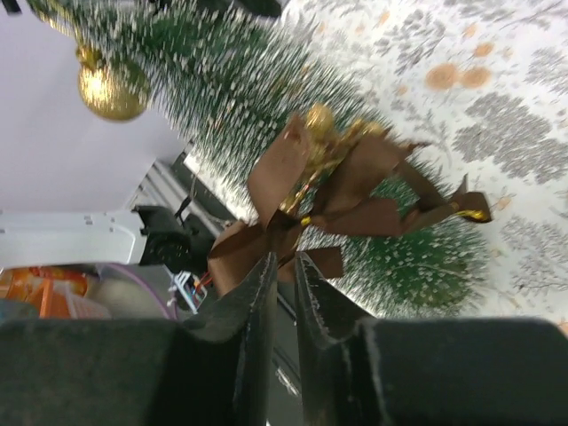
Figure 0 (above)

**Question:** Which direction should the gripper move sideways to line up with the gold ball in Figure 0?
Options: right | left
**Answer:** left

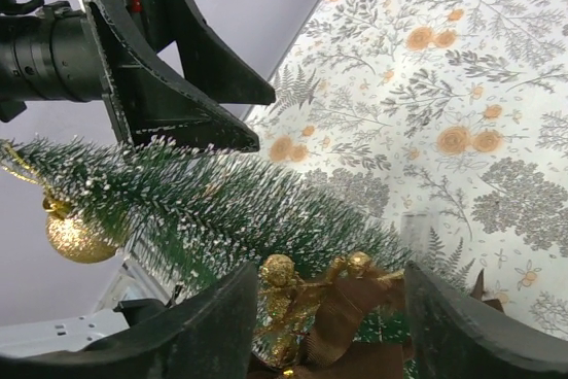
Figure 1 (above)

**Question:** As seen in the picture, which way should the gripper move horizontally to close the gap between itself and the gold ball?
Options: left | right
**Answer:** left

